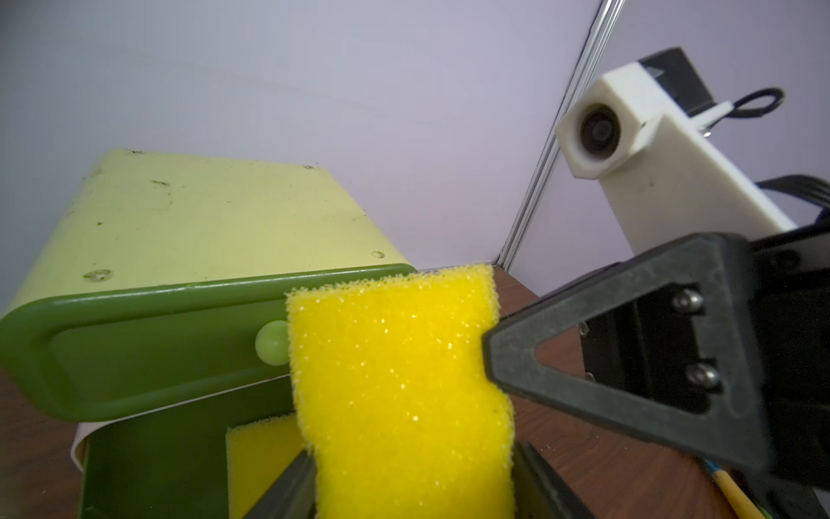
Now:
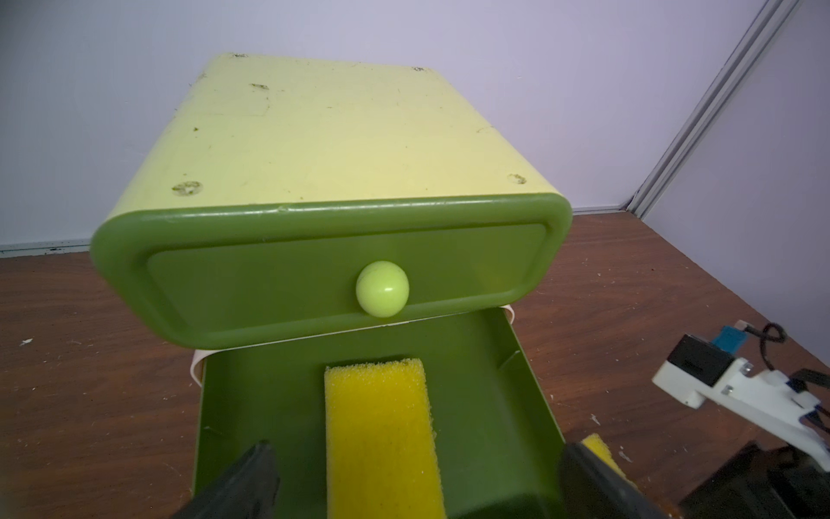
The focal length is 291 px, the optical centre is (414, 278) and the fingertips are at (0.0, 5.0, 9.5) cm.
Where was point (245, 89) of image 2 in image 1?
[146, 185]
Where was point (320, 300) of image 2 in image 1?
[220, 359]
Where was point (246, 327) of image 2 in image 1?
[143, 393]
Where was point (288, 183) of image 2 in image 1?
[194, 266]
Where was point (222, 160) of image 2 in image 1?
[129, 250]
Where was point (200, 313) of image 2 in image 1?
[97, 383]
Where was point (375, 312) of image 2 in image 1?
[273, 362]
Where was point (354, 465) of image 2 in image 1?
out of view
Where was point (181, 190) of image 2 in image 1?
[92, 277]
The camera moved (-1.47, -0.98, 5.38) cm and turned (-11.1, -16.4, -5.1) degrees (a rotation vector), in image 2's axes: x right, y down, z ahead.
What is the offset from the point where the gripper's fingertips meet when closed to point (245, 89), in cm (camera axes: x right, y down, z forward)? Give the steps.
Same point in image 1: (146, 185)
Lens distortion: small, but non-square pixels can throw off triangulation
Depth ≈ 18.3 cm
Right of the camera ≈ -10.7 cm
Down from the camera ≈ -11.2 cm
From the fingertips = (right, down, depth) - fingertips = (-10.7, -11.2, 18.3) - (0.0, 5.0, 9.5) = (-10.7, -16.2, 8.8) cm
Would the fingertips close on that exact spot? no
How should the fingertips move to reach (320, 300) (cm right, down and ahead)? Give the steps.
Same point in image 1: (220, 359)
Lens distortion: small, but non-square pixels can throw off triangulation
Depth ≈ 13.9 cm
Right of the camera = (x - centre x) · depth / focal length = (320 - 414) · 13.9 / 291 = -4.5 cm
Down from the camera = (y - centre y) · depth / focal length = (300 - 278) · 13.9 / 291 = 1.1 cm
From the fingertips = (right, down, depth) - fingertips = (-4.5, 1.1, 13.9) - (0.0, 5.0, 9.5) = (-4.5, -3.9, 4.4) cm
Would the fingertips close on that exact spot? no
